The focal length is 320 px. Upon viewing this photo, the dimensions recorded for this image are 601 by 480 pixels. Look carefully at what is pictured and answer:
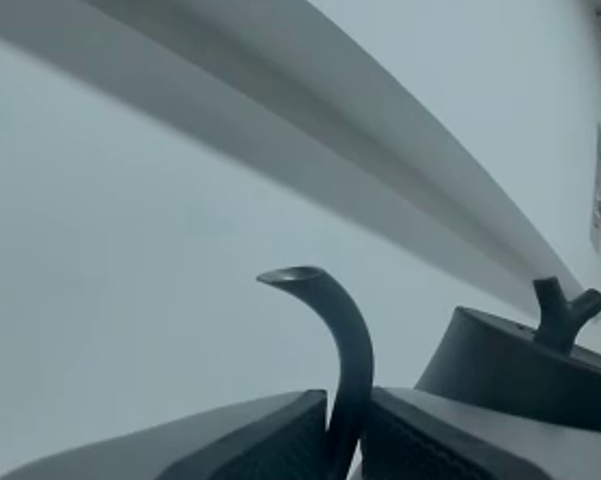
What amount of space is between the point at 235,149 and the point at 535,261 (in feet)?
3.300

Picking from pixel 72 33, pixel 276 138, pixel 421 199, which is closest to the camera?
pixel 72 33

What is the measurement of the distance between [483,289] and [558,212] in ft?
1.041

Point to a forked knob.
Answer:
(567, 311)

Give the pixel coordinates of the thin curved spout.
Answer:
[345,351]

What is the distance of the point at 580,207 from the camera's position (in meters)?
0.877

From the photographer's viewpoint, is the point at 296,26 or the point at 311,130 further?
the point at 311,130

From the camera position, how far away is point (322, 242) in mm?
548

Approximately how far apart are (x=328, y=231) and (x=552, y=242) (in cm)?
66.8

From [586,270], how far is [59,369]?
1.536 metres

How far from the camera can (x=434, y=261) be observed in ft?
2.321

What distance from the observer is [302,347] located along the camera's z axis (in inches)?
21.45

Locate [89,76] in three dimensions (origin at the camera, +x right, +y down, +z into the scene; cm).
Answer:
(-27.0, -20.2, 35.3)

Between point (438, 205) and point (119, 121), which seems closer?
point (119, 121)

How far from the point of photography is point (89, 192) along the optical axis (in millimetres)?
371

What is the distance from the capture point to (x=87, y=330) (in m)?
0.380

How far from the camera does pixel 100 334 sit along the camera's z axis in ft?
1.274

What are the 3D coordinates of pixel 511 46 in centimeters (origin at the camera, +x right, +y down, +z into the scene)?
(45.1, -42.9, 55.4)

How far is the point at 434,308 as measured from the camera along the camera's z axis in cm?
72.1
